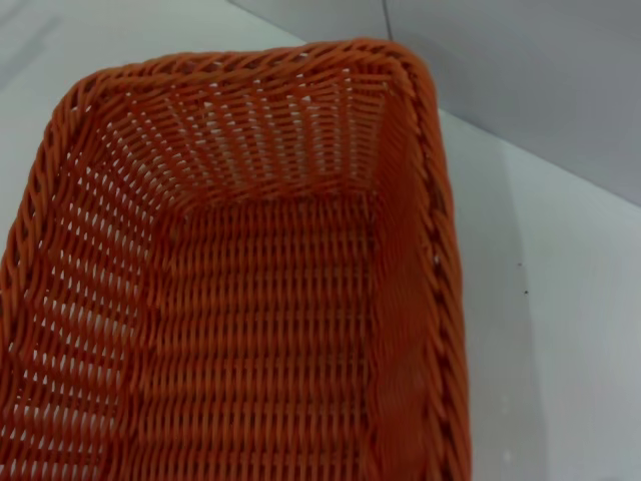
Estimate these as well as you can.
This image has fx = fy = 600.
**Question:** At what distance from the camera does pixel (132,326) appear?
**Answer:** I'd estimate 343mm.

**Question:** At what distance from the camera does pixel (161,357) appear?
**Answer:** I'd estimate 338mm.

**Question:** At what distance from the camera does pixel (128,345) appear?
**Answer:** I'd estimate 337mm.

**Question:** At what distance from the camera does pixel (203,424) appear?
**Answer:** I'd estimate 314mm.

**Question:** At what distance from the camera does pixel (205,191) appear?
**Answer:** I'd estimate 369mm.

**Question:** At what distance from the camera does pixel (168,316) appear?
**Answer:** I'd estimate 348mm.

